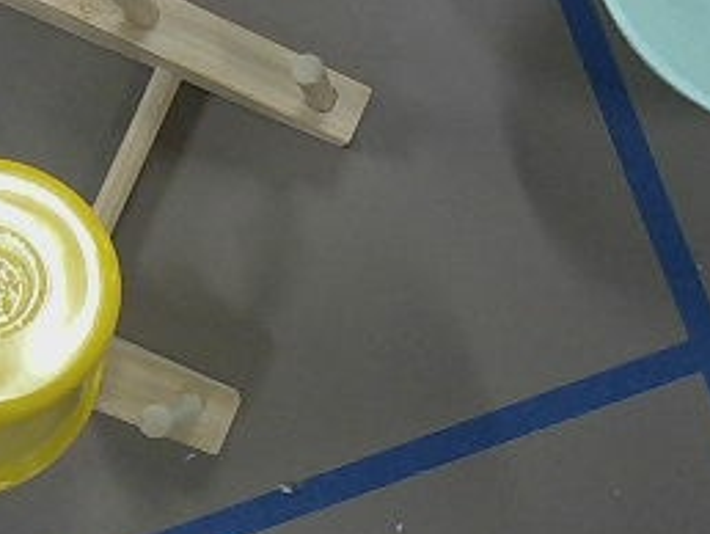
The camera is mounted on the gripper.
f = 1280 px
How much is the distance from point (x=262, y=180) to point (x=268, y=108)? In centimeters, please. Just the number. 3.1
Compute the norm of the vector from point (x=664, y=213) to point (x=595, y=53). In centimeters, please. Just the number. 5.4
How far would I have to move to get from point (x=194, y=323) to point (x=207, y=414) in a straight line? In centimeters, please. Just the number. 3.3
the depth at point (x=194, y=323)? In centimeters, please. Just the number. 40.3
